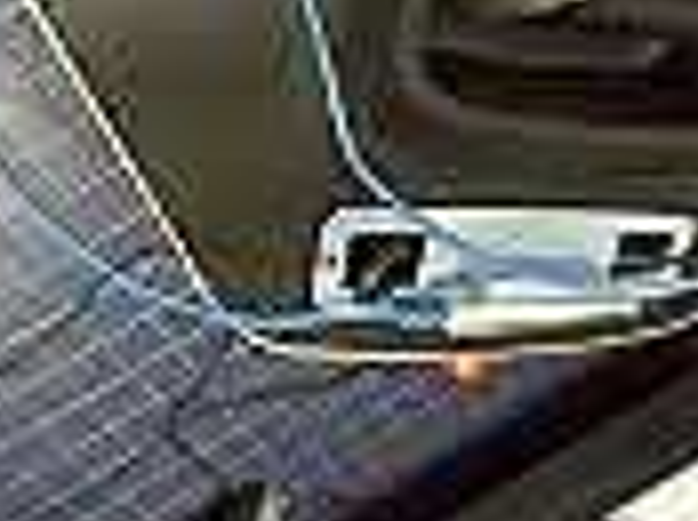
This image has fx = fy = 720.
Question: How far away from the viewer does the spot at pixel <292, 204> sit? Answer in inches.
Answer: 11.9in.

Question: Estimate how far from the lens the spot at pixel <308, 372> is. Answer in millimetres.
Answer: Around 831mm.

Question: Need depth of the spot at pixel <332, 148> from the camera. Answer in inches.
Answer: That's 11.7in.

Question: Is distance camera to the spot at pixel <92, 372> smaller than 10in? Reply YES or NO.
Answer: NO.

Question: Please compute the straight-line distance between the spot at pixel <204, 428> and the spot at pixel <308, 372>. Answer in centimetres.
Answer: It's about 13.3cm.

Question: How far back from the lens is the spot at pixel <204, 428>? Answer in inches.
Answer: Roughly 32.3in from the viewpoint.

